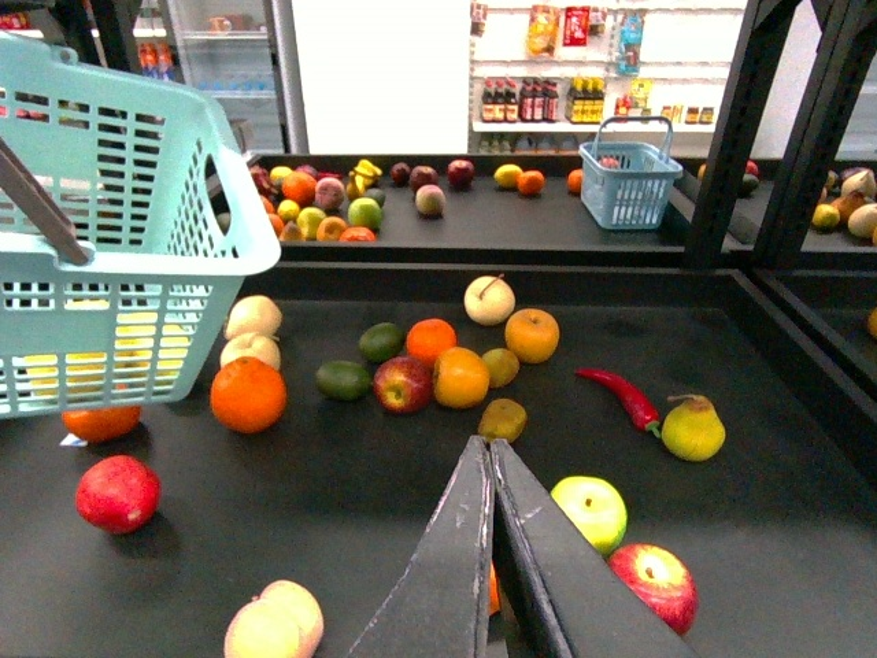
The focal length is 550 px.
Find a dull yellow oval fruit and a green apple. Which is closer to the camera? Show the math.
Dull yellow oval fruit: pixel (503, 418), depth ≈ 71.5 cm
Green apple: pixel (591, 506), depth ≈ 56.0 cm
Comparison: 56.0 < 71.5
Answer: green apple
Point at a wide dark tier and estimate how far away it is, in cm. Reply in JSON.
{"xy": [766, 521], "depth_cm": 62.4}
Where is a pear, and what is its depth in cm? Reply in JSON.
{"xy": [694, 427], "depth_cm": 68.2}
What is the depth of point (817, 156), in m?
0.982
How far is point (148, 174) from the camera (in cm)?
55.6
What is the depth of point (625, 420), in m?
0.774
